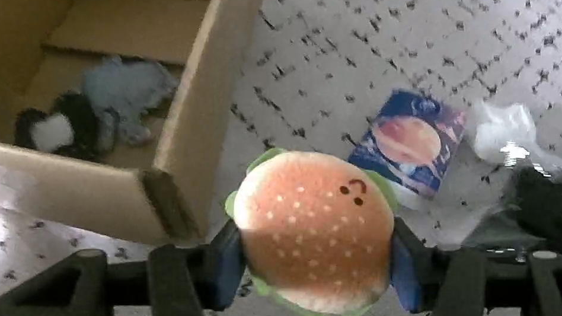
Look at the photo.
To bring the round orange-and-green plush over to the planet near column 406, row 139, does the robot need to move it down or up in the image?
1. up 2. down
1. up
From where the camera sits, is the round orange-and-green plush farther or closer than the planet?
1. closer 2. farther
1. closer
Is the planet narrower than a width of 3 in?
1. No 2. Yes
2. Yes
From the viewpoint of the camera, is the planet to the right or left of the round orange-and-green plush?
1. right 2. left
1. right
